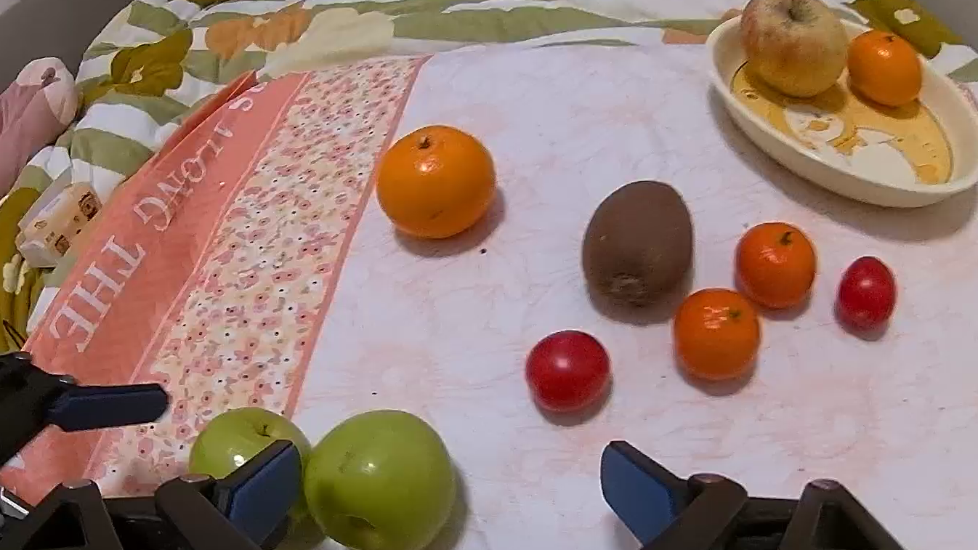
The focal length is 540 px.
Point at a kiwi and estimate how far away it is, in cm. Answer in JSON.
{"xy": [639, 238], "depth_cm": 21.1}
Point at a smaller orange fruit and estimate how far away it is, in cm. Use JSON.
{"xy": [715, 323], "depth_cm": 18.7}
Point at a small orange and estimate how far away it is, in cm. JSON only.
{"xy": [437, 176], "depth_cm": 25.3}
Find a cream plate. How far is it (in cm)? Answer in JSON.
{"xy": [857, 146], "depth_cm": 24.4}
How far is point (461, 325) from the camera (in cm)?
25.0
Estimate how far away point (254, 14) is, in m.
1.02
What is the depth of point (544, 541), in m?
0.19
